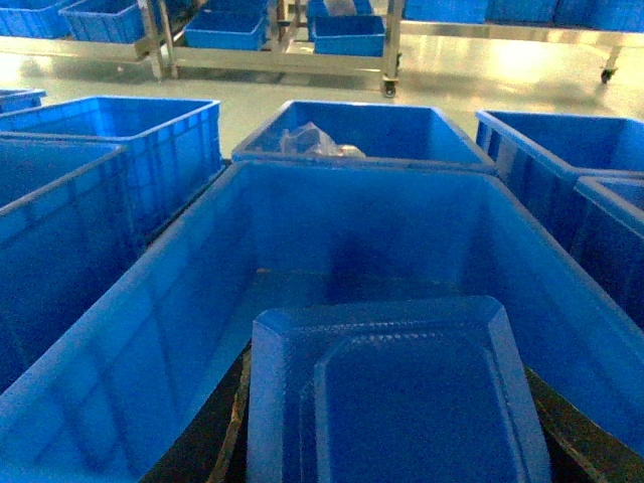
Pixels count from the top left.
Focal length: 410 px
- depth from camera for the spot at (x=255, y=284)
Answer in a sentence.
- The spot at (x=255, y=284) sits about 54.2cm away.
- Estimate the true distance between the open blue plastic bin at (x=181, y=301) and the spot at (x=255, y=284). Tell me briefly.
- Around 21.6cm.
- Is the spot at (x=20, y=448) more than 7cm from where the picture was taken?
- Yes.
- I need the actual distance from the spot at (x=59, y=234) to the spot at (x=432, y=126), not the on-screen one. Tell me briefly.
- Just about 73.3cm.
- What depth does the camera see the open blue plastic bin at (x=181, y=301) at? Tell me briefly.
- About 32.7cm.
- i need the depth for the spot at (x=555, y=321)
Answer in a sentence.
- I'd estimate 30.4cm.
